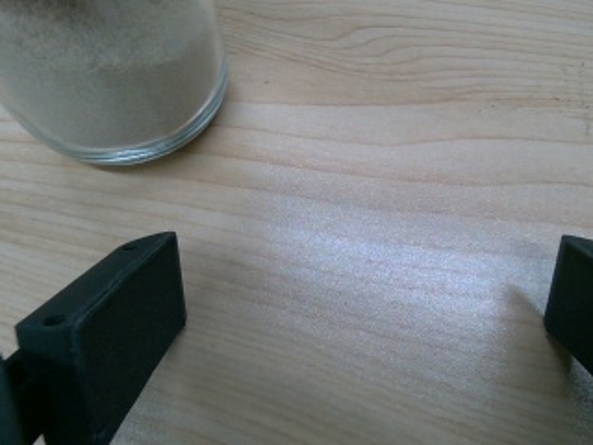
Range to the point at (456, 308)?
0.125 meters
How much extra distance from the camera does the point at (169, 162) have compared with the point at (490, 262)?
0.027 meters
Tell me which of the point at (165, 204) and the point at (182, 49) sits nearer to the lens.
the point at (182, 49)
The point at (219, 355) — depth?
0.126 meters
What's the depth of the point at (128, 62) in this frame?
0.116 meters
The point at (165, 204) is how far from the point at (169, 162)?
0.018 meters
